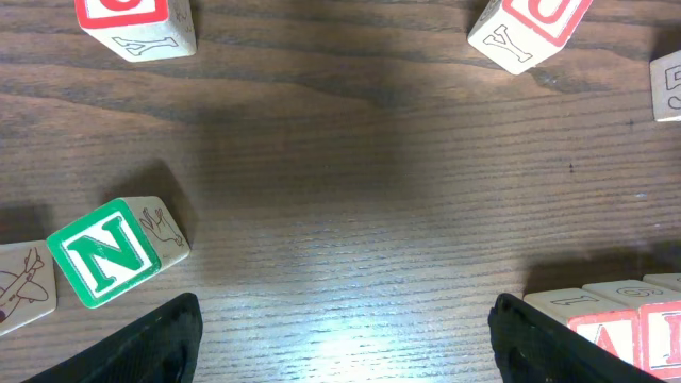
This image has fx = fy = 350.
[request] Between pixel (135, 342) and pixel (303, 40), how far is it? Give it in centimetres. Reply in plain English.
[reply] ~13.1 centimeters
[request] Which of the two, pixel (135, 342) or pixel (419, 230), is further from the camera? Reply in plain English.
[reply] Pixel (419, 230) is farther.
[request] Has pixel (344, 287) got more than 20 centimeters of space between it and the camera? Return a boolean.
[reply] False
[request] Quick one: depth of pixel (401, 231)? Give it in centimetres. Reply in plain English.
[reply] It's about 15.8 centimeters away.
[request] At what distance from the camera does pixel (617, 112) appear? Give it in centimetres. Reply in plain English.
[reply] Maybe 16.7 centimeters.
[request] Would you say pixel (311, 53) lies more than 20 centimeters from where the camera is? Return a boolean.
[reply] False
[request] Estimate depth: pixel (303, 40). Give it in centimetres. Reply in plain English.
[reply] Approximately 15.3 centimeters.
